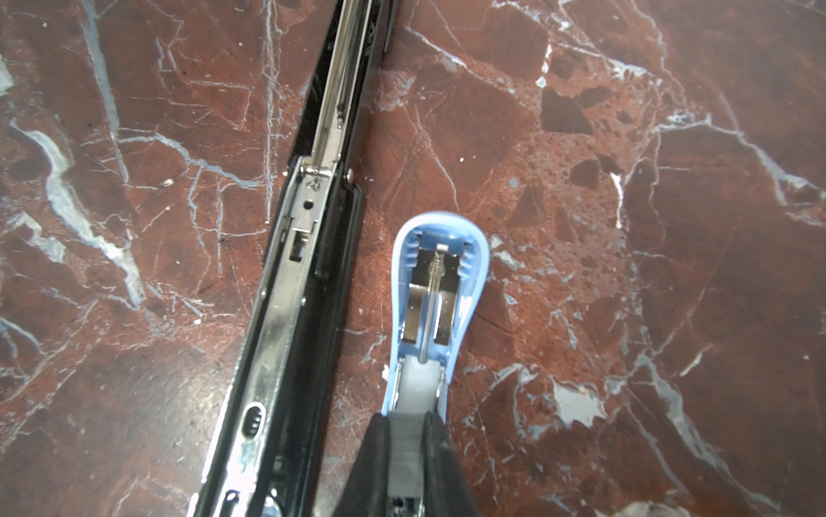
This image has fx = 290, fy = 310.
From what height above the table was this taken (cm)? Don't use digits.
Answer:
Thirteen centimetres
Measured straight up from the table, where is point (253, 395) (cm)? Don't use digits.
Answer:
Three centimetres
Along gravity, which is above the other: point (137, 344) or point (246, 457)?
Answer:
Point (246, 457)
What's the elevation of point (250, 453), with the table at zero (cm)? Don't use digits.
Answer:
Three centimetres
